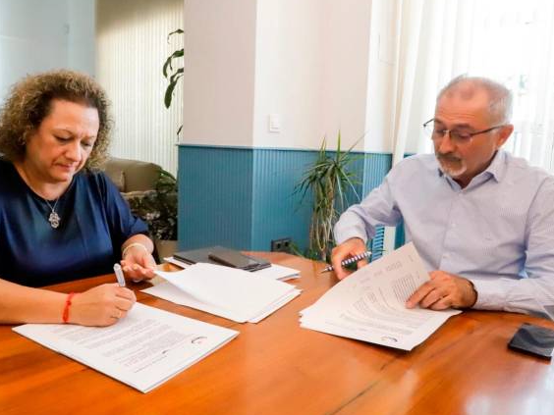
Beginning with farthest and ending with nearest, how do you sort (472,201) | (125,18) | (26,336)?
(125,18) > (472,201) > (26,336)

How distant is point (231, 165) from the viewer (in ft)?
9.12

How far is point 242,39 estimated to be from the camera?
8.67 feet

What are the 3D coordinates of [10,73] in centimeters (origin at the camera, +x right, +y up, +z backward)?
(-339, 171, -563)

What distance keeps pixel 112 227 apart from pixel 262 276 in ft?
1.74

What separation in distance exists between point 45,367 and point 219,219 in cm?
226

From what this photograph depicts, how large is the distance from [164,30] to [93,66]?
1746 mm

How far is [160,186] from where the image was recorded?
3757mm

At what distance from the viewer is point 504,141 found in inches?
55.6

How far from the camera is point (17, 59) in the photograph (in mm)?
5643

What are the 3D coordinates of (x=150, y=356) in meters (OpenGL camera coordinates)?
(-0.20, -0.23, -0.70)

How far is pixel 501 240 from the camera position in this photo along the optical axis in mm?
1322

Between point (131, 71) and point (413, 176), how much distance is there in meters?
4.23

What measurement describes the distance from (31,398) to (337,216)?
95.2 inches

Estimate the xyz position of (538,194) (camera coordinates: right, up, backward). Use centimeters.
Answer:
(72, 4, -127)

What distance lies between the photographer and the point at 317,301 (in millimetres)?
997

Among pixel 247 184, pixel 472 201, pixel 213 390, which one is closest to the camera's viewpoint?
pixel 213 390

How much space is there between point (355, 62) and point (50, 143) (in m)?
2.19

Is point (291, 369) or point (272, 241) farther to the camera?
point (272, 241)

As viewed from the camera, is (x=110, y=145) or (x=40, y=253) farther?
(x=110, y=145)

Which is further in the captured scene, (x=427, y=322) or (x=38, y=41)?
(x=38, y=41)

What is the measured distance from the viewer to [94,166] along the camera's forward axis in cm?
134

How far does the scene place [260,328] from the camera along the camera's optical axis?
2.80ft
